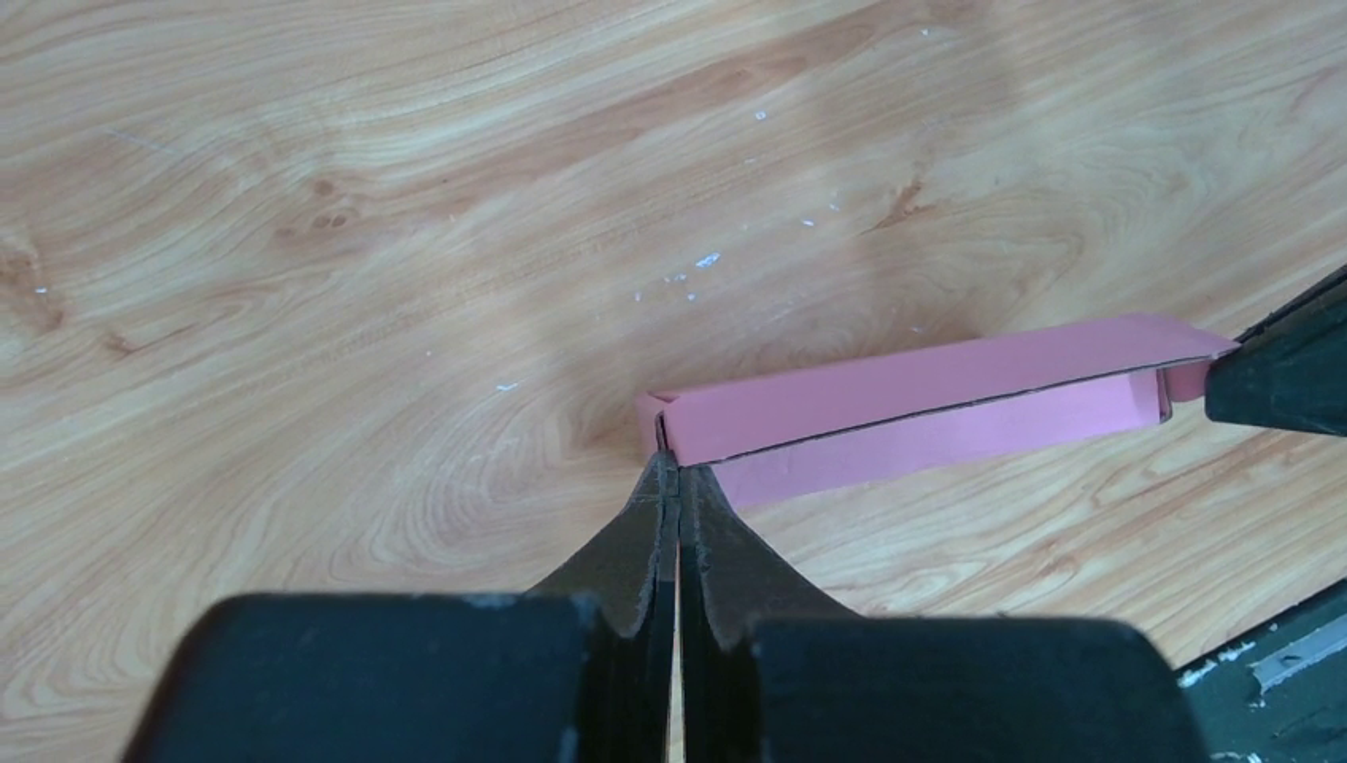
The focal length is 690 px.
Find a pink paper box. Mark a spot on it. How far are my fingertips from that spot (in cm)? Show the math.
Where the fingertips would meet: pixel (679, 468), depth ≈ 14.9 cm
Pink paper box: pixel (798, 433), depth ≈ 13.6 cm
Forward = object depth − fingertip depth = 13.6 − 14.9 = -1.3 cm
Right of the fingertips ≈ 2.4 cm
Down from the fingertips ≈ -0.9 cm
Straight-line distance = √(forward² + right² + down²) = √((-1.3)² + 2.4² + (-0.9)²) = 2.9 cm
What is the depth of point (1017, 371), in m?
0.15
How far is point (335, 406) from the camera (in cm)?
21.7
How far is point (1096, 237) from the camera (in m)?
0.25
